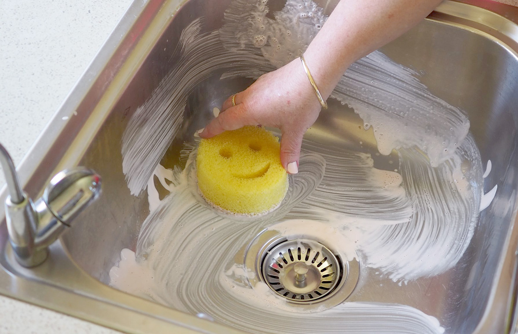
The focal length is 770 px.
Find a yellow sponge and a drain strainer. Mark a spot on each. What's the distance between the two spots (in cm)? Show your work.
Yellow sponge: pixel (241, 171), depth ≈ 80.1 cm
Drain strainer: pixel (301, 269), depth ≈ 79.5 cm
Difference in the image plane ≈ 11.9 cm
Depth difference = 80.1 - 79.5 = 0.6 cm
Total distance = √(difference in the image plane² + depth difference²) = √(11.9² + 0.6²) = 11.9 cm
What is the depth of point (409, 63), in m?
0.84
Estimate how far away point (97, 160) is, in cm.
70.4
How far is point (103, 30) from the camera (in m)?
0.77
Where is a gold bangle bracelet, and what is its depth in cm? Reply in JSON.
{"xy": [313, 83], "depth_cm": 75.8}
